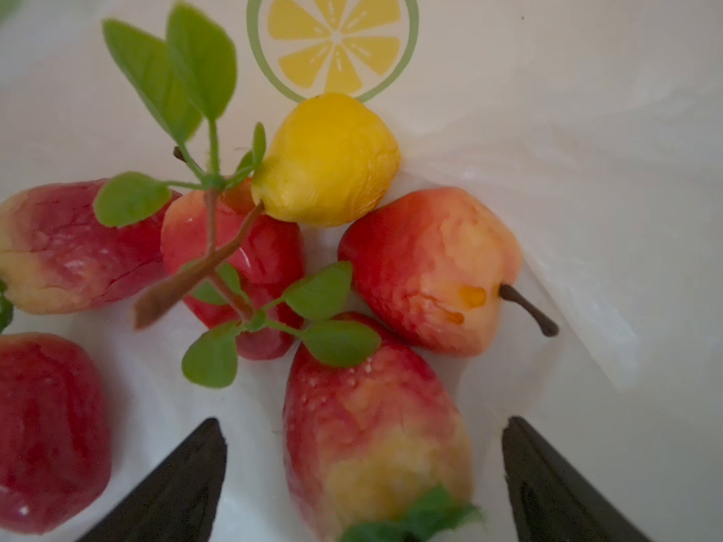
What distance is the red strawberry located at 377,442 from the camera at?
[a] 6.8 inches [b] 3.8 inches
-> b
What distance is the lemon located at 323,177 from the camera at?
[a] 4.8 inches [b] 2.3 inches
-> a
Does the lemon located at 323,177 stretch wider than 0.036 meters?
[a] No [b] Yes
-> b
